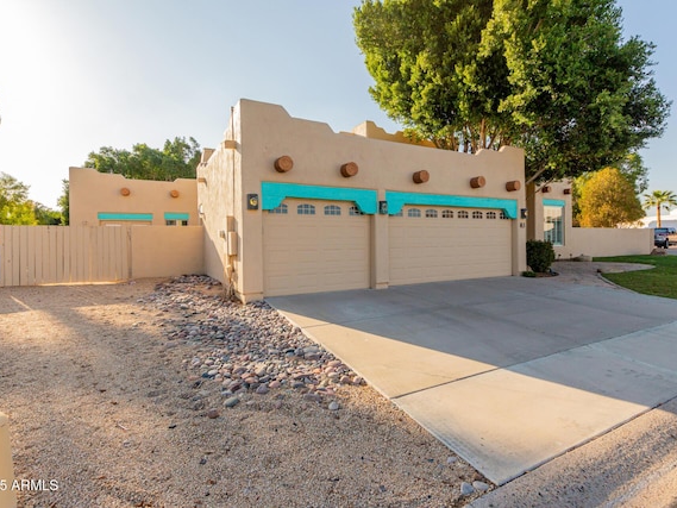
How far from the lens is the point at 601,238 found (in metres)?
21.8

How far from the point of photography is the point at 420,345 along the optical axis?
5361 mm

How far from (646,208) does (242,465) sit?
194 ft

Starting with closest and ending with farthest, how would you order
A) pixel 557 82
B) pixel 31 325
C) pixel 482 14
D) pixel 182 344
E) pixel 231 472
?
pixel 231 472, pixel 182 344, pixel 31 325, pixel 557 82, pixel 482 14

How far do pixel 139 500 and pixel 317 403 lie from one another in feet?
5.43

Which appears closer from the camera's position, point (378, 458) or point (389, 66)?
point (378, 458)

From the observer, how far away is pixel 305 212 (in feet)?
29.7

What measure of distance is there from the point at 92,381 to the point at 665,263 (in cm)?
2221

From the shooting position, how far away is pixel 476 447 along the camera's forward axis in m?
2.85

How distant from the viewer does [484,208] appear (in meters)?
12.0

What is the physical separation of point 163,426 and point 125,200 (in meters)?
19.9

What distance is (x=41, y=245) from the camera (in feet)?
34.6

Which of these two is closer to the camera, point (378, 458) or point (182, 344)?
point (378, 458)

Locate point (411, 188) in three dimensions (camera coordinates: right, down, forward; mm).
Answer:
(2077, -1864, 10378)

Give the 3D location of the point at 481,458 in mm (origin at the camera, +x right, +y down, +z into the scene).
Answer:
(1072, 1534, 2707)

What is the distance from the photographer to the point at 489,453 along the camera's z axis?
2.77 meters

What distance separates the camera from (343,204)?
9.58m

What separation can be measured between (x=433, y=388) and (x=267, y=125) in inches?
266

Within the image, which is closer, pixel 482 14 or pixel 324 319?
pixel 324 319

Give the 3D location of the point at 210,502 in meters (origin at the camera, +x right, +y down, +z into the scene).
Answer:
(-0.78, 1.53, 2.29)

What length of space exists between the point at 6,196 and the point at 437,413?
34.0 m

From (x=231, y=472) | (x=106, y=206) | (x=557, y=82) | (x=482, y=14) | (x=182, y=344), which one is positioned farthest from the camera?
(x=106, y=206)

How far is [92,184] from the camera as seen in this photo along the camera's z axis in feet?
62.9
